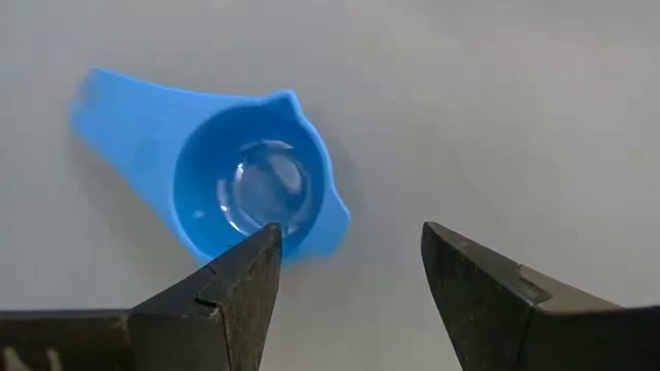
> What is the depth value of the blue measuring cup seen at 245,186? Measure in cm. Digits only.
14.6
> Would you say the surface at 137,38 sits under 10 centimetres away from the camera? (Y/N)
N
> How far into the scene is the surface at 51,261, counting from the camera? Measure in cm. Digits only.
17.2
> Less than 6 centimetres between the lens and the surface at 439,123? (Y/N)
N
> Range to the surface at 75,73? Measure in cm. Digits only.
17.6
